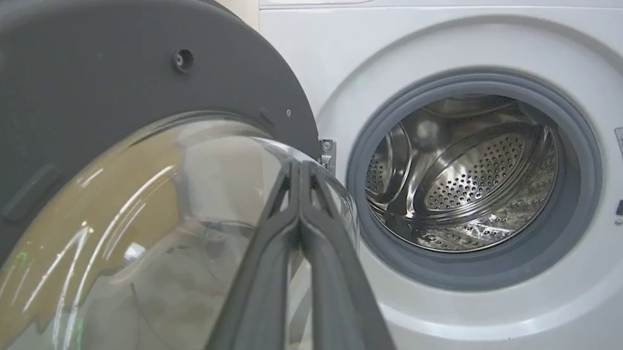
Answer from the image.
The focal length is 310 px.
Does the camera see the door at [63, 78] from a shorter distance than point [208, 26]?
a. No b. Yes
b.
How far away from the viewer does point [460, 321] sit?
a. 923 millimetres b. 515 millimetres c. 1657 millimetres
b.
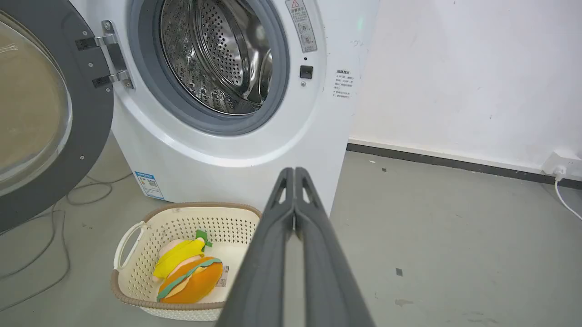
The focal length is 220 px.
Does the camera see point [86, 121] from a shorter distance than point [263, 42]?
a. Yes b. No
a.
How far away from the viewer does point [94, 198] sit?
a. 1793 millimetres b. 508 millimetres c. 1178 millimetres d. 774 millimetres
d.
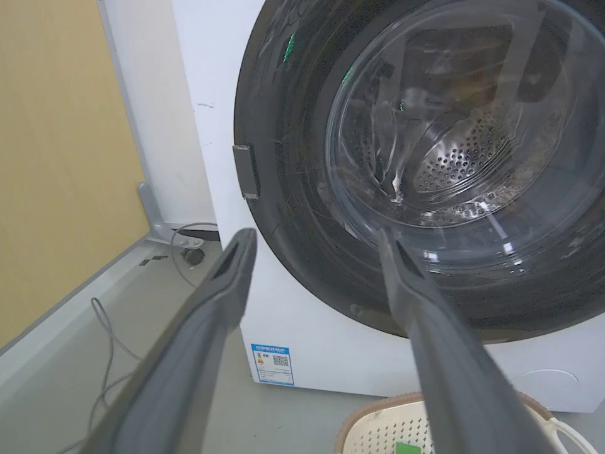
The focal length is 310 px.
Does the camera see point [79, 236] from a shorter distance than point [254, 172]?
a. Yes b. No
b.
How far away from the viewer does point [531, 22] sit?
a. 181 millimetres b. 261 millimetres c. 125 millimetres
b.
